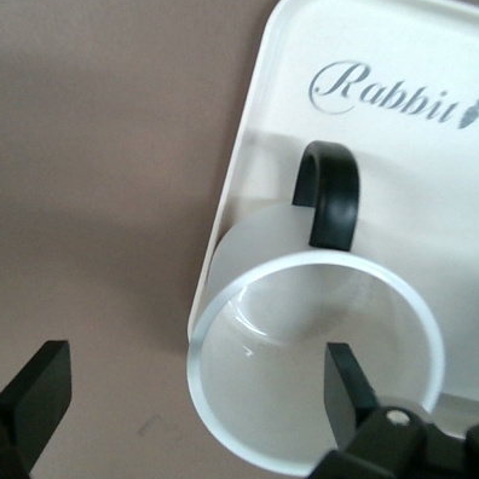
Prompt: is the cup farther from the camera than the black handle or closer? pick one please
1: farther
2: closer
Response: 1

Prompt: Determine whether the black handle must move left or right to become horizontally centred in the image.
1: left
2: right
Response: 1

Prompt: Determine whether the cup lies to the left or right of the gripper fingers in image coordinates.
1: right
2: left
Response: 1

